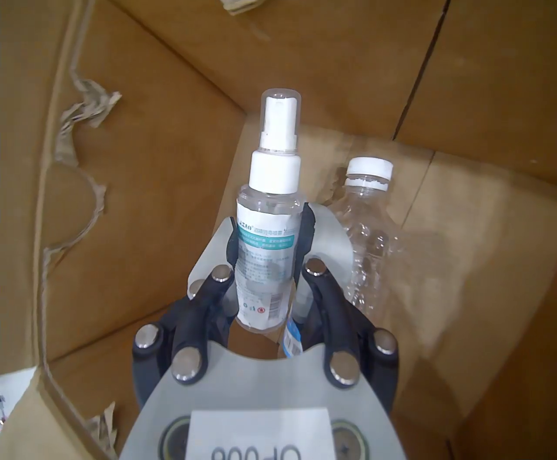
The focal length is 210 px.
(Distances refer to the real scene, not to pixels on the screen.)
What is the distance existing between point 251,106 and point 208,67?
0.058 m

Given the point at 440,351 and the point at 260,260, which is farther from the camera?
the point at 440,351

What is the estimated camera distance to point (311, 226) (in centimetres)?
10.4

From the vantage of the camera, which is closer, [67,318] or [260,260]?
[260,260]

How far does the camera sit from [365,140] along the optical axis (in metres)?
0.176

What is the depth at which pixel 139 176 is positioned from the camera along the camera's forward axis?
14.6 cm

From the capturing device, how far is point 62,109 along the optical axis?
9.8cm

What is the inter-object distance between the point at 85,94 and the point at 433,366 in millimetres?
303

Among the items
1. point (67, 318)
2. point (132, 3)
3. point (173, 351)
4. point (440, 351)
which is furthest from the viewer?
point (440, 351)

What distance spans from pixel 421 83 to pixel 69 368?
0.855 feet

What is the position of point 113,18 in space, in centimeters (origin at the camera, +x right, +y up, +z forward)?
(-8.1, 10.7, 9.8)

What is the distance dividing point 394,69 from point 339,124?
0.084 metres

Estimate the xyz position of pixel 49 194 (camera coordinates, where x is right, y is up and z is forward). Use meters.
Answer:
(-0.118, 0.016, 0.107)

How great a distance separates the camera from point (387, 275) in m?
0.145

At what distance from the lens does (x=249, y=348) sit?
199 millimetres

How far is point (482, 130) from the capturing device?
0.104m

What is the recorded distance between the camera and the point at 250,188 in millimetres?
109

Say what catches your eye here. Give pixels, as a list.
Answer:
- water bottle (370, 227)
